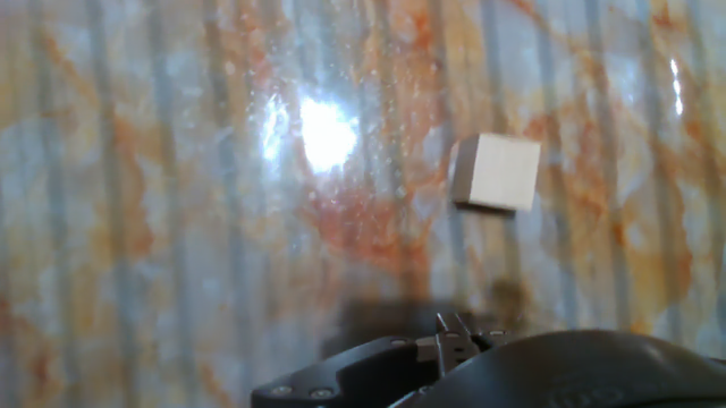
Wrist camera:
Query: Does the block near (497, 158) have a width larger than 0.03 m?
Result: yes
